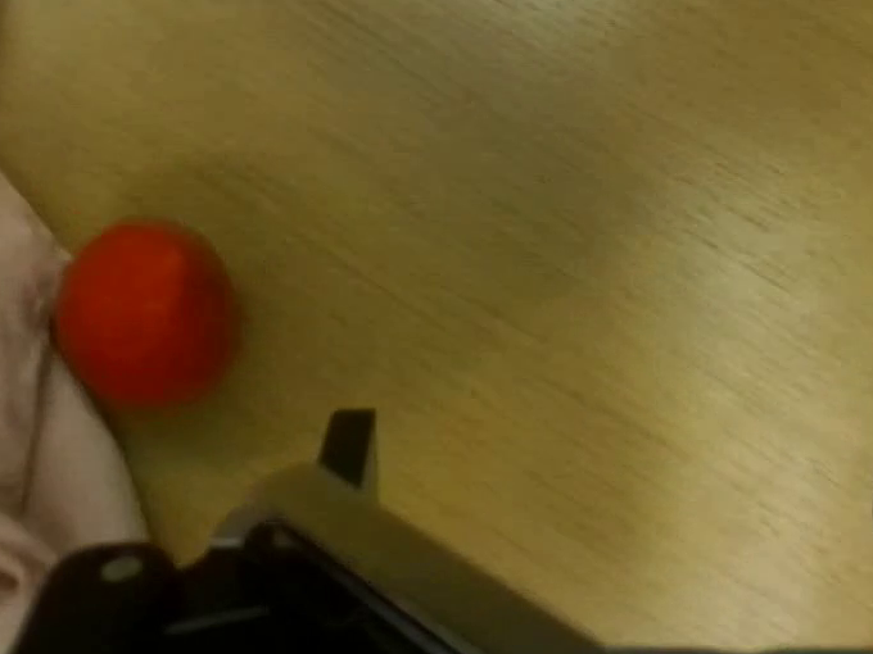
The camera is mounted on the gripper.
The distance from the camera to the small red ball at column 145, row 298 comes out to 9 inches.
